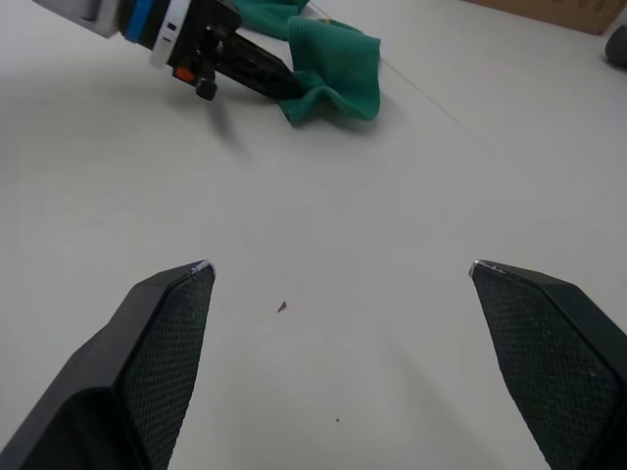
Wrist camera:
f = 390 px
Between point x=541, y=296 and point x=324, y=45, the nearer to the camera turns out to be point x=541, y=296.
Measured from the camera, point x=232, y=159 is 27 centimetres away.
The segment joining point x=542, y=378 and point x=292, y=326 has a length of 13 centimetres.
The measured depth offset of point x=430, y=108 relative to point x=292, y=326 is 16 centimetres.
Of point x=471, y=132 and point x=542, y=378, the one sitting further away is point x=471, y=132.
